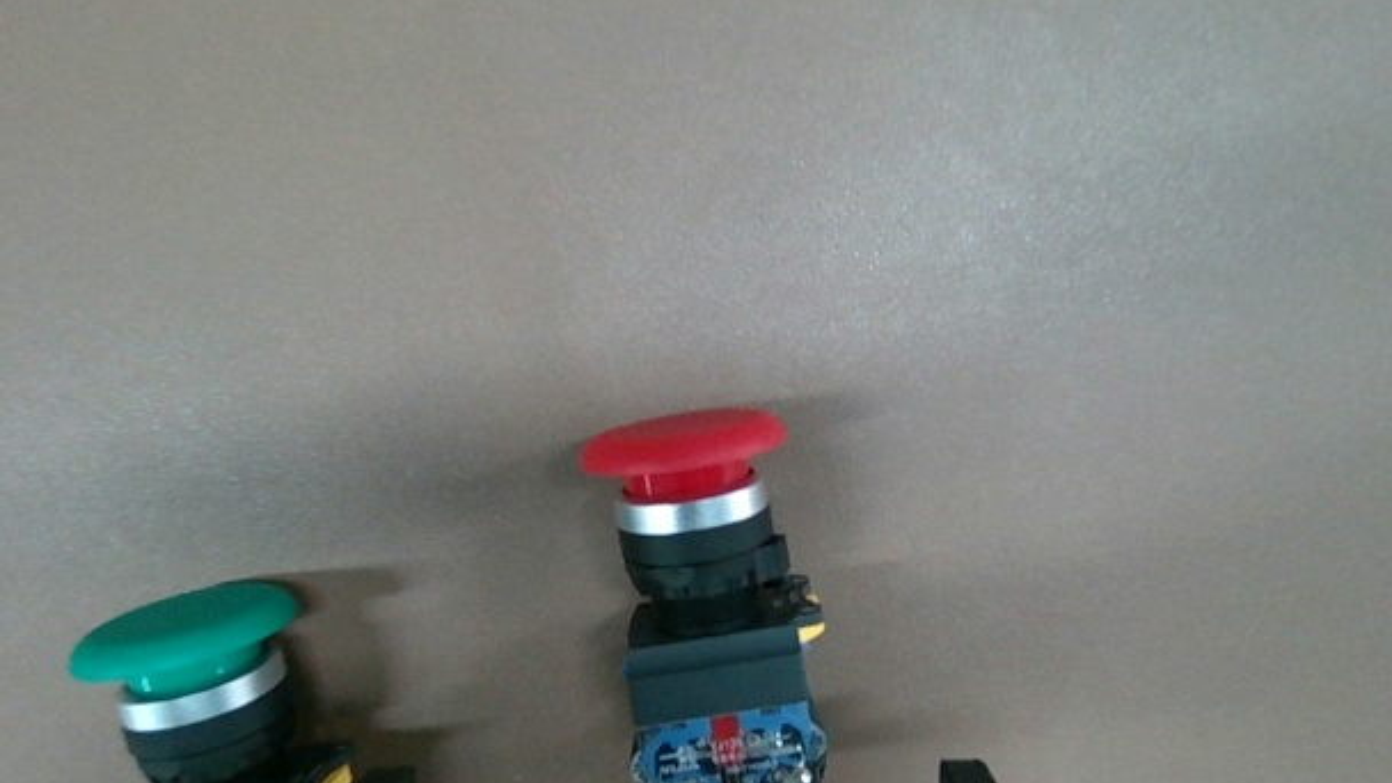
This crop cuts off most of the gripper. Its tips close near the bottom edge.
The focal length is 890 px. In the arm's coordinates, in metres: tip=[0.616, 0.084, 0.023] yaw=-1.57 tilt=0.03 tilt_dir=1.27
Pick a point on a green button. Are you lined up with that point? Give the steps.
Green button: pixel (191, 642)
Spot straight below the gripper: (680, 774)
Offset right in the picture ≈ -0.089 m
Offset up in the picture ≈ 0.027 m
Picture right, in the arm's axes = (cos(yaw), sin(yaw)) = (cos(-1.57), sin(-1.57)) = (0.001, -1.000)
Picture up, in the arm's axes = (-sin(yaw), cos(yaw)) = (1.000, 0.001)
Move = offset right × picture right + offset up × picture up = -0.089 × (0.001, -1.000) + 0.027 × (1.000, 0.001) = (0.027, 0.089) m
Goal = tip + move = (0.616, 0.084) + (0.027, 0.089) = (0.643, 0.173) m
Distance to move = √(0.027² + 0.089²) = 0.093 m
Lined up (within 0.02 m)? 0.093 ≥ 0.02, so no
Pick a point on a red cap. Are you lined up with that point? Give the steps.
Red cap: pixel (674, 459)
Spot straight below the gripper: (680, 774)
Offset right in the picture ≈ 0.001 m
Offset up in the picture ≈ 0.060 m
Picture right, in the arm's axes = (cos(yaw), sin(yaw)) = (cos(-1.57), sin(-1.57)) = (0.001, -1.000)
Picture up, in the arm's axes = (-sin(yaw), cos(yaw)) = (1.000, 0.001)
Move = offset right × picture right + offset up × picture up = 0.001 × (0.001, -1.000) + 0.060 × (1.000, 0.001) = (0.060, -0.001) m
Goal = tip + move = (0.616, 0.084) + (0.060, -0.001) = (0.676, 0.083) m
Distance to move = √(0.060² + (-0.001)²) = 0.060 m
Lined up (within 0.02 m)? 0.060 ≥ 0.02, so no
